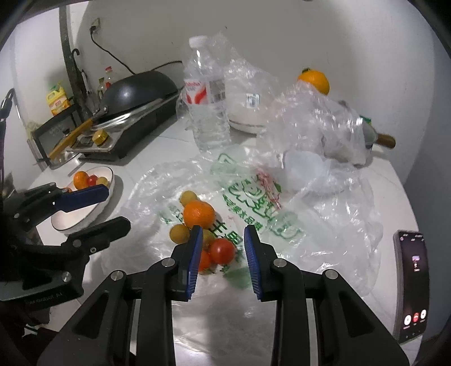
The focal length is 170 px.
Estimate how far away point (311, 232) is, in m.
0.183
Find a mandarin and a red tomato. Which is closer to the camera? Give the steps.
Mandarin: at (199, 214), depth ~ 19.3 cm
Red tomato: at (222, 250), depth ~ 16.6 cm
Comparison: 16.6 < 19.3
Closer: red tomato
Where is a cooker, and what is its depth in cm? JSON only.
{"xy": [149, 123], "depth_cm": 44.3}
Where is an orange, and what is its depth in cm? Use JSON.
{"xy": [314, 82], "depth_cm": 35.1}
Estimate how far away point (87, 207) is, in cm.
26.2
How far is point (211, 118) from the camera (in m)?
0.279
